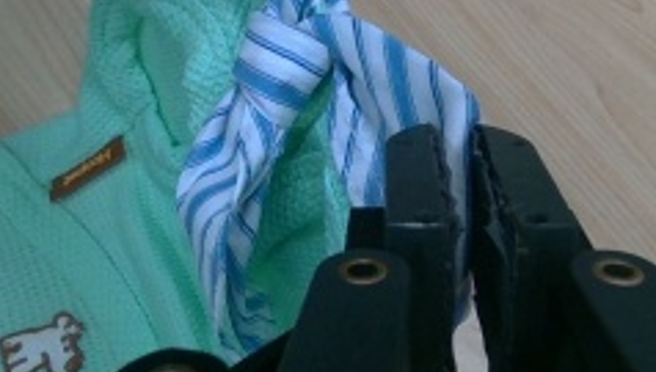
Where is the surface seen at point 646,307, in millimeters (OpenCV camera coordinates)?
(34, 13, 61)

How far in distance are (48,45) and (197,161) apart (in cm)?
17.5

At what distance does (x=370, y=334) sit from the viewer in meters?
0.060

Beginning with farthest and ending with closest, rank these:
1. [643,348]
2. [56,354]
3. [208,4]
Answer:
1. [56,354]
2. [208,4]
3. [643,348]

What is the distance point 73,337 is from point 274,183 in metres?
0.124

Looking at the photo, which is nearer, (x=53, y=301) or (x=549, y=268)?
(x=549, y=268)

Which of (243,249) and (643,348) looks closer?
(643,348)

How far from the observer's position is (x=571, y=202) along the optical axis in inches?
8.66

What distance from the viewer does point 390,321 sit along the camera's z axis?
0.062m

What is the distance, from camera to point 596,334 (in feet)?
0.195

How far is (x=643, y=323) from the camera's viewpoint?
5.8 centimetres

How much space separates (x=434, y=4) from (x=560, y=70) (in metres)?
0.063

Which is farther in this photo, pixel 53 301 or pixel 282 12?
pixel 53 301

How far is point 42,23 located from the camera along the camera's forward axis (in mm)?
257

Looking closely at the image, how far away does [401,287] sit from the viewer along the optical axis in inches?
2.62

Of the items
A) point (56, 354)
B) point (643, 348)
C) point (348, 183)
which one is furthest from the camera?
point (56, 354)

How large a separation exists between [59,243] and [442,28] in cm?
16.9

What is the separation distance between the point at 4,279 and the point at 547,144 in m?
0.200

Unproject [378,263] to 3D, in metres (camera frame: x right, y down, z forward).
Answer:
(0.006, 0.009, 0.071)

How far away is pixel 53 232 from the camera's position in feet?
0.725

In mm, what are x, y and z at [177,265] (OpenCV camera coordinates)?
(-48, 26, 207)

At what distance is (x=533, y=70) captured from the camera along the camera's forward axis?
0.244 metres
